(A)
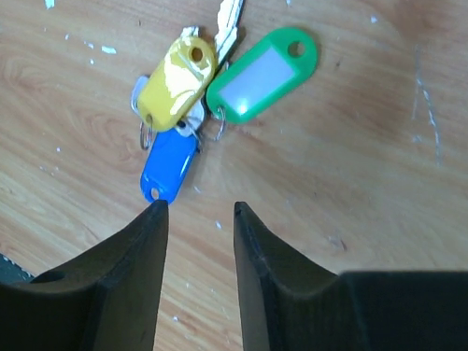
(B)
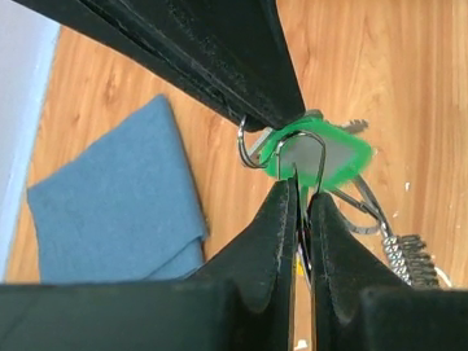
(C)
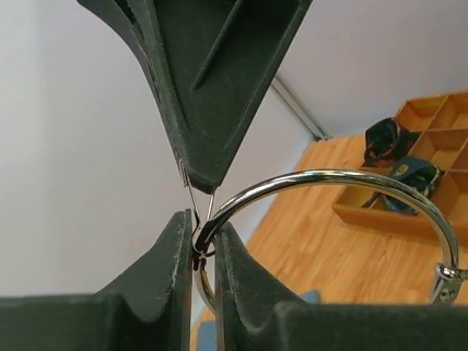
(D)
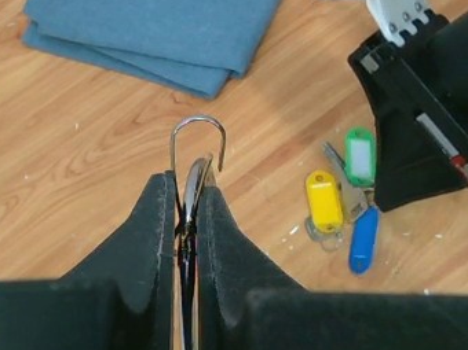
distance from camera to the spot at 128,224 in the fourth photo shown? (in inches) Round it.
The camera is 4in from the spot at 128,224 in the fourth photo shown.

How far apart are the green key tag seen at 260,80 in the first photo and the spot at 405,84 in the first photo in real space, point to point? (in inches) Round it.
That's roughly 2in.

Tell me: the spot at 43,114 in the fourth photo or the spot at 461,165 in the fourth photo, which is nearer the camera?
That would be the spot at 461,165 in the fourth photo.

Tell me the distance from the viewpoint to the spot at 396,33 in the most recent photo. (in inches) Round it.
12in or so.

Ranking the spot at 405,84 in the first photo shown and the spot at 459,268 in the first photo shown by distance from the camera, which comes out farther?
The farther one is the spot at 459,268 in the first photo shown.

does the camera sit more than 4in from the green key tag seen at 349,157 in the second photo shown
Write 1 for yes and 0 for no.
1

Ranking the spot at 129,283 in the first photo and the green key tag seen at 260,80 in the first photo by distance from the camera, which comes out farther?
The green key tag seen at 260,80 in the first photo is the more distant one.

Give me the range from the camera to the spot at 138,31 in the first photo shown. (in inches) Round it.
Around 6in.

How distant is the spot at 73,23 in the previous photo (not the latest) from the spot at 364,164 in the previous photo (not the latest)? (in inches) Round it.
It comes to 23in.

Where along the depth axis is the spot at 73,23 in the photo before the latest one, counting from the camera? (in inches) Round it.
The spot at 73,23 in the photo before the latest one sits about 31in away.

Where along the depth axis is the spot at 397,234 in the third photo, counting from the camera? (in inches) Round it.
Its depth is about 26in.

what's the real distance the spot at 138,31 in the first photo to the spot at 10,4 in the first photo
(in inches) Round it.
approx 3in

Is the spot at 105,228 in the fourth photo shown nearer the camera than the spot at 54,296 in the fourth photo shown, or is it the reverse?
Closer: the spot at 54,296 in the fourth photo shown

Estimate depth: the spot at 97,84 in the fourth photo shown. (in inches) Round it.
It's about 20in away.

